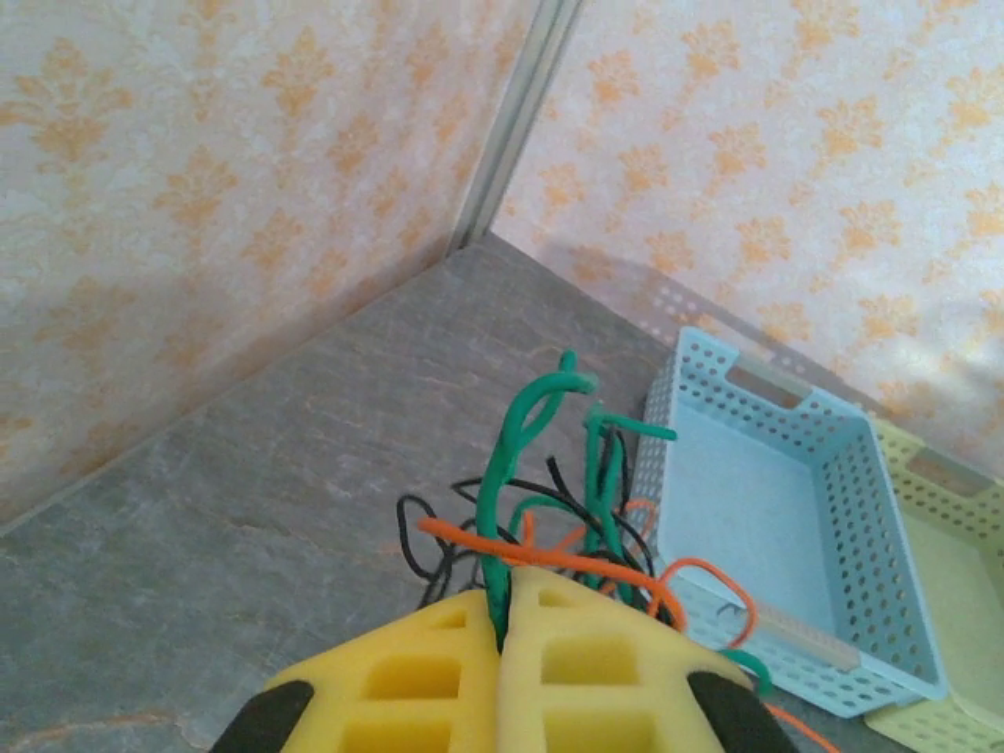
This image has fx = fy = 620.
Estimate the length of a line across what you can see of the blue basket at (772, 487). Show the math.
True size ≈ 31.6 cm
Edge pixels: (720, 342), (825, 707)
Size in the image = √((825 − 720)² + (707 − 342)²) = 380 px
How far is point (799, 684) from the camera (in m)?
0.43
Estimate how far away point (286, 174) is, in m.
0.42
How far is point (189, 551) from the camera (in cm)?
37.1
